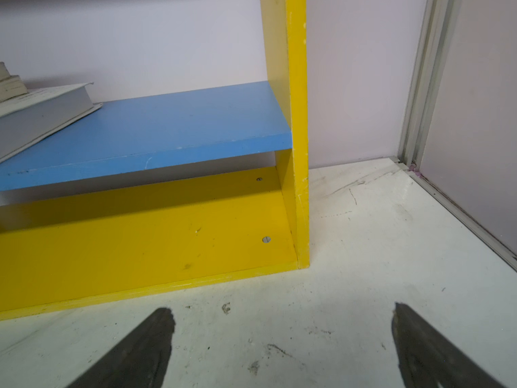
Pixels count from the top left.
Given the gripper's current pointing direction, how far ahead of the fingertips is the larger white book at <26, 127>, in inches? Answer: That'd be 5.2in.
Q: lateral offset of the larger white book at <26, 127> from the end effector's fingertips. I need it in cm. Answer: About 20.8cm left.
